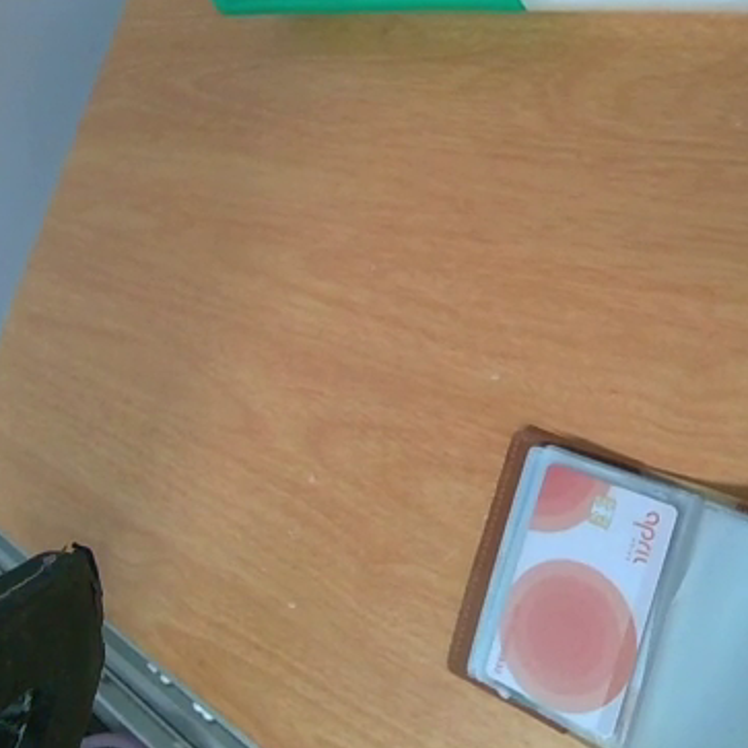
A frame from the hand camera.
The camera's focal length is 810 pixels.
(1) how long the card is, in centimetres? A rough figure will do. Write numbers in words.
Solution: Nine centimetres.
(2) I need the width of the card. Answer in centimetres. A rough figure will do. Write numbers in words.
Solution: Six centimetres.
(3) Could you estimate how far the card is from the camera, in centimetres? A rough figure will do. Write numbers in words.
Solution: Thirty centimetres.
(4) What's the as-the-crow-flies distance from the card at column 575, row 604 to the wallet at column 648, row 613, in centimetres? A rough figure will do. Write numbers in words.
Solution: Three centimetres.
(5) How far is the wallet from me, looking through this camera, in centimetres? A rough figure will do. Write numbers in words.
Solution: Twenty-eight centimetres.
